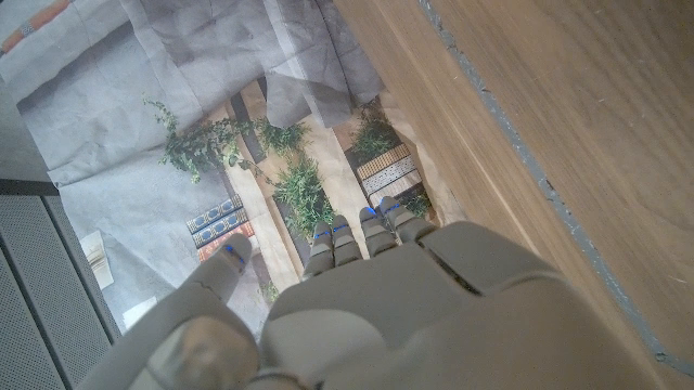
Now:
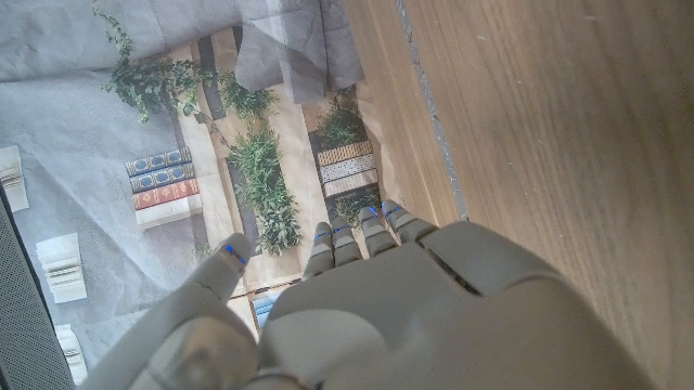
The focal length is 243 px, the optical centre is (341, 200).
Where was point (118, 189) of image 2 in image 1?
[184, 247]
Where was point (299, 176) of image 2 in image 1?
[343, 194]
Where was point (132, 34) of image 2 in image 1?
[175, 110]
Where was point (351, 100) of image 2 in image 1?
[378, 110]
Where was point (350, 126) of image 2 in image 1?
[382, 134]
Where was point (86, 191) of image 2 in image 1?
[157, 256]
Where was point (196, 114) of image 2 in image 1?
[240, 162]
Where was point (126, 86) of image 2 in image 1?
[178, 154]
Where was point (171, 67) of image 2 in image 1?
[212, 128]
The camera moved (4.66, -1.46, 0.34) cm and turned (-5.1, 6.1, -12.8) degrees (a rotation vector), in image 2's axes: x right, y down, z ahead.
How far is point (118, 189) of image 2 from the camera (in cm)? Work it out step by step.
In image 1: (184, 247)
Lens distortion: small
Without the rotation = (184, 247) rotated by (5.1, -6.1, 12.8) degrees = (141, 187)
Disparity in x = 141 - 118 = 23 px
Pixels from centre = 141 - 341 = -200 px
Depth = (focal length * move right - pixels from centre * move ahead) / disparity = (243 * 4.66 - (-200) * 0.34) / 23 = (1132.38 - (-68)) / 23 = 1200.38 / 23 = 52.2 cm
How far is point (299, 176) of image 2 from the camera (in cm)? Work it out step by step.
In image 1: (343, 194)
Lens distortion: small
Without the rotation = (343, 194) rotated by (5.1, -6.1, 12.8) degrees = (321, 170)
Disparity in x = 321 - 299 = 22 px
Pixels from centre = 321 - 341 = -20 px
Depth = (focal length * move right - pixels from centre * move ahead) / disparity = (243 * 4.66 - (-20) * 0.34) / 22 = (1132.38 - (-6.8)) / 22 = 1139.18 / 22 = 51.8 cm
